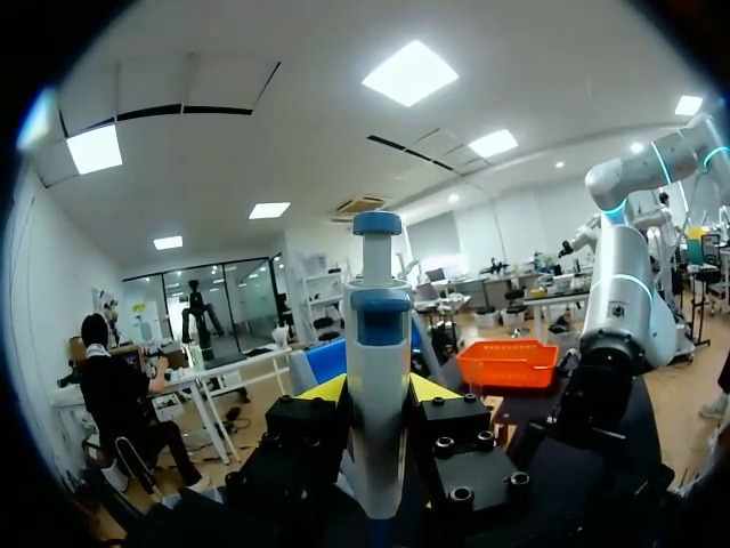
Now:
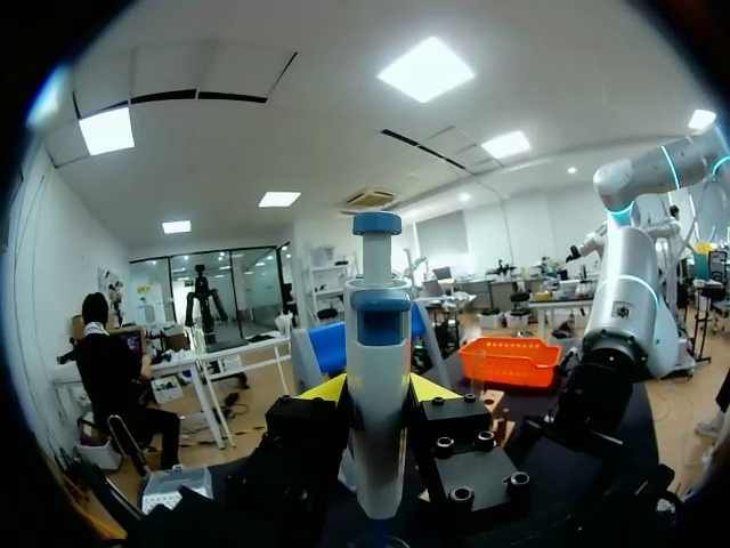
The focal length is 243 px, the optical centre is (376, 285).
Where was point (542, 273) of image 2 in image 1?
[535, 269]
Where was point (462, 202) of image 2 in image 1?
[451, 203]
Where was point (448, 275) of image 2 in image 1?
[442, 277]
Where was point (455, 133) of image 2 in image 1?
[442, 135]
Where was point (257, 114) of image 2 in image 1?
[242, 126]
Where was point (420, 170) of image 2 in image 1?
[408, 174]
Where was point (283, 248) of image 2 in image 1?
[275, 258]
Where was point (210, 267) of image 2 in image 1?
[204, 281]
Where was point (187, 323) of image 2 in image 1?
[184, 340]
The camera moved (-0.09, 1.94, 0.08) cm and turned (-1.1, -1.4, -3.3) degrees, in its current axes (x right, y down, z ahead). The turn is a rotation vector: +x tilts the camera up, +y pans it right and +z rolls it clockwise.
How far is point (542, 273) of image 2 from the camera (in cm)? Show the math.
Same point in image 1: (535, 269)
Lens distortion: too large to triangulate
Depth ~ 350.8 cm
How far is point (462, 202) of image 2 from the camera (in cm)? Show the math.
Same point in image 1: (451, 203)
Lens distortion: too large to triangulate
Depth ~ 478.7 cm
